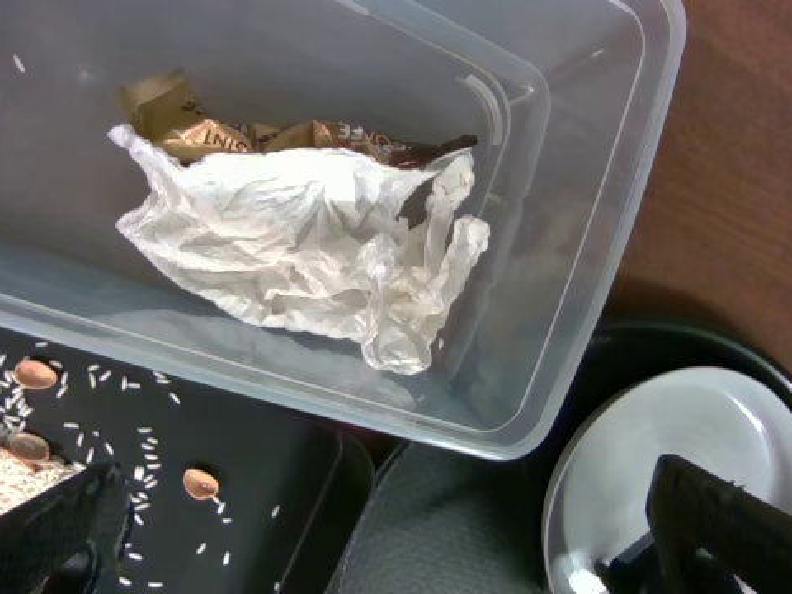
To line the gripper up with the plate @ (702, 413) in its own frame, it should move 8 inches to the right and 6 inches down.
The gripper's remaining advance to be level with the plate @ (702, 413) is 8 inches.
